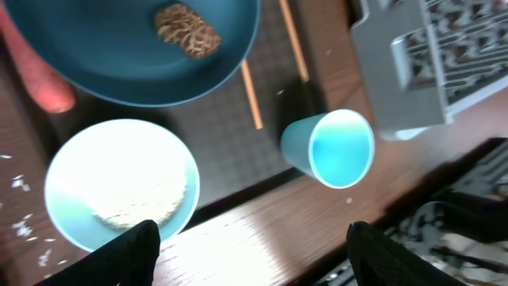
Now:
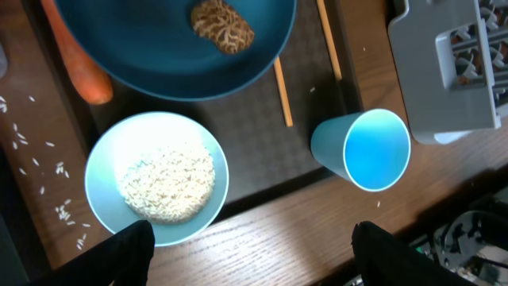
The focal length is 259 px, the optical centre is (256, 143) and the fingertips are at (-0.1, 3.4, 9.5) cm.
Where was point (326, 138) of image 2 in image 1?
[294, 139]
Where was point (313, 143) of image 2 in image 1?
[282, 144]
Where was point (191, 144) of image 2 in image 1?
[160, 151]
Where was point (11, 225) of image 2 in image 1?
out of view
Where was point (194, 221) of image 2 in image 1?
[166, 227]
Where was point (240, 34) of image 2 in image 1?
[205, 39]
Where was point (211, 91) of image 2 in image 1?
[179, 96]
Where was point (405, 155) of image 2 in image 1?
[368, 152]
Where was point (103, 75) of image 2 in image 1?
[63, 83]
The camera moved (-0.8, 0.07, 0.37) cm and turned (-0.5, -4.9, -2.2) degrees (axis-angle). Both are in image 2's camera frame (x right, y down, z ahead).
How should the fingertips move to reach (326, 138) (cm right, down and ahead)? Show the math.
In image 1: (294, 139)
Lens distortion: small
With the camera's turn undone = (294, 139) rotated by (0.5, 4.9, 2.2) degrees = (317, 139)
Disparity in x = 317 - 326 = -9 px, too small to triangulate
Depth by eye: about 27.2 cm
Right of the camera = (x - centre x) * depth / focal length = (326 - 256) * 27.2 / 259 = 7.4 cm
Down from the camera = (y - centre y) * depth / focal length = (138 - 143) * 27.2 / 259 = -0.5 cm
Offset = (right, down, depth) - fingertips = (7.4, -0.5, 27.2) - (-0.1, 3.4, 9.5) = (7.5, -3.9, 17.7) cm
Is that point where the fingertips would close? no
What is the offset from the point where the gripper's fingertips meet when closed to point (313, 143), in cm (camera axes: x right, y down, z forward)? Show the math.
In image 1: (282, 144)
Lens distortion: small
With the camera's turn undone = (282, 144) rotated by (0.5, 4.9, 2.2) degrees = (305, 143)
Disparity in x = 305 - 313 = -8 px, too small to triangulate
Depth by eye: about 30.4 cm
Right of the camera = (x - centre x) * depth / focal length = (313 - 256) * 30.4 / 259 = 6.7 cm
Down from the camera = (y - centre y) * depth / focal length = (143 - 143) * 30.4 / 259 = 0.0 cm
Offset = (right, down, depth) - fingertips = (6.7, 0.0, 30.4) - (-0.1, 3.4, 9.5) = (6.8, -3.4, 20.9) cm
Is that point where the fingertips would close? no
